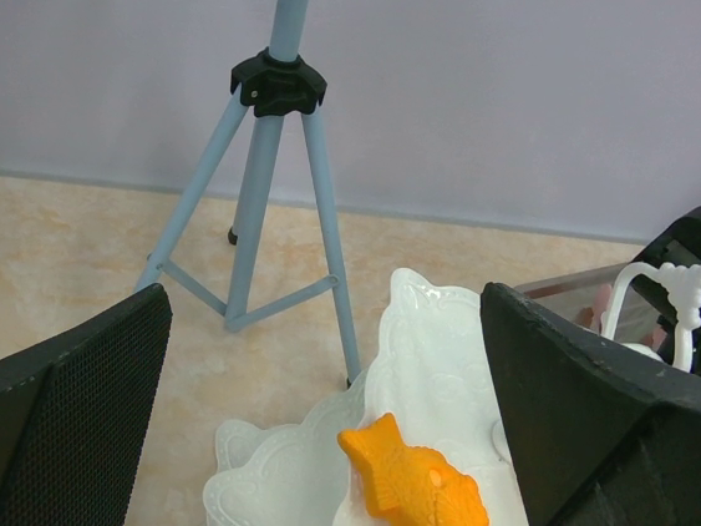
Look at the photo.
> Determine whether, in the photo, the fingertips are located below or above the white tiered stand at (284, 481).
Above
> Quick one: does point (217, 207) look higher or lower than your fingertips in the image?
Higher
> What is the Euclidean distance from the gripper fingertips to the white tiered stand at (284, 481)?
About 214 millimeters
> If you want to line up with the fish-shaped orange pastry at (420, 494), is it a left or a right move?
Right
